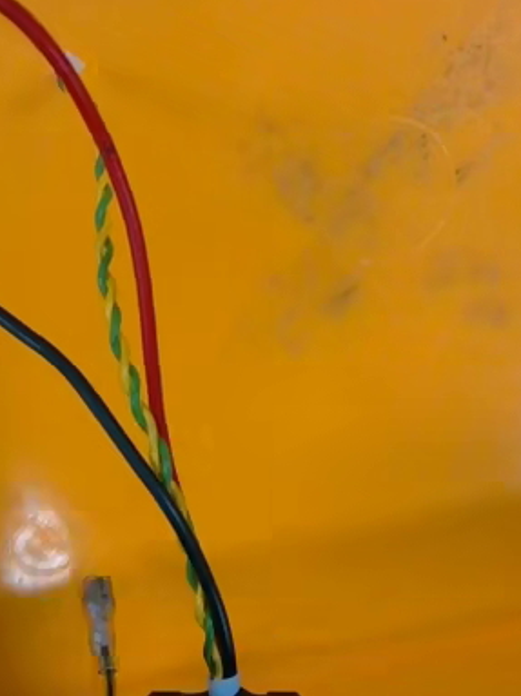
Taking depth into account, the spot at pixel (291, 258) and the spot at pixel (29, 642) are 0.137 meters apart.
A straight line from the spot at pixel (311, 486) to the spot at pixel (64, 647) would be 0.090 meters long.
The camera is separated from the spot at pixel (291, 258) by 0.172 meters.
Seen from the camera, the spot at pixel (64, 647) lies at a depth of 0.210 meters.
